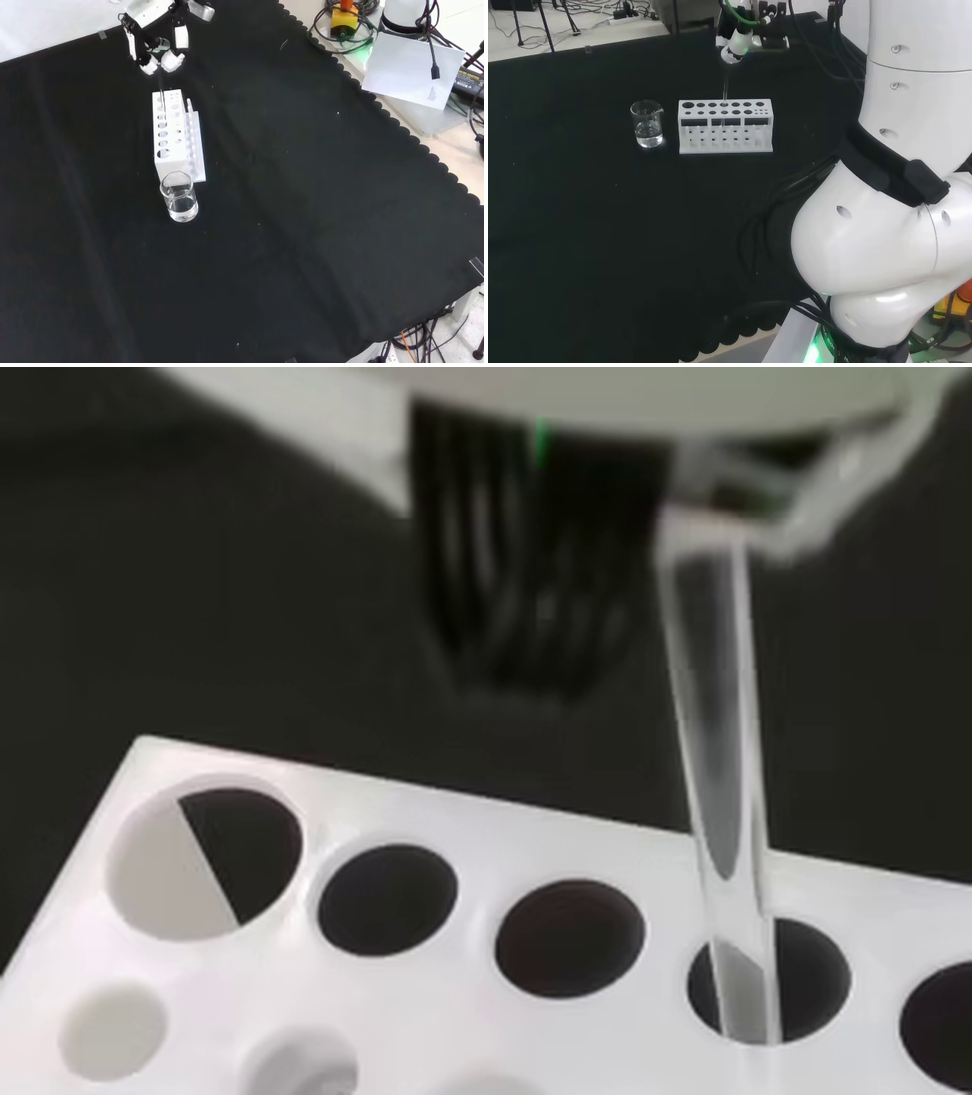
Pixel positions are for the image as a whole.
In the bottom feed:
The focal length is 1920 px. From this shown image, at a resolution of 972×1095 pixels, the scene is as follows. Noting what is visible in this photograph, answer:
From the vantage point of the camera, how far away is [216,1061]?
0.885 feet

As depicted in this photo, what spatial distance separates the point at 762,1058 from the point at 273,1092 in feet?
0.227

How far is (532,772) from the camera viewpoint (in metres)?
0.412

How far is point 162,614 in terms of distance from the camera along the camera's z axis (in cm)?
46.2

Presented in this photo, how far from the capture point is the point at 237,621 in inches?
17.96

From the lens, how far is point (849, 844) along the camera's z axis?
0.388 m

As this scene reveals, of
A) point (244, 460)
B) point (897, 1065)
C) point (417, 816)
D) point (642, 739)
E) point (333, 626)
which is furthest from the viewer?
point (244, 460)

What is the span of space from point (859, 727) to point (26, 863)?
7.13 inches

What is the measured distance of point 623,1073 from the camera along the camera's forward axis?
0.259 m

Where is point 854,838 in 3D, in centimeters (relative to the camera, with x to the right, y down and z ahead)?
(7.3, 2.2, 38.9)

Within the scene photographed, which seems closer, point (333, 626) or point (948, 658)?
point (948, 658)

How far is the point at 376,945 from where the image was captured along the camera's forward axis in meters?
0.294

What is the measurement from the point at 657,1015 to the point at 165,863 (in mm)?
89

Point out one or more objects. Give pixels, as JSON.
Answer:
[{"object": "glass rod", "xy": [717, 828]}]

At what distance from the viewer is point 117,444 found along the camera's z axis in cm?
50.5

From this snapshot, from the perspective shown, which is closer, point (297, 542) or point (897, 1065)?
point (897, 1065)

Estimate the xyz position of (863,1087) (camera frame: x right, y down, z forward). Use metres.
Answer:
(0.049, 0.046, 0.252)

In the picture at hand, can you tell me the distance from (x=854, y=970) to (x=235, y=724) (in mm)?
204
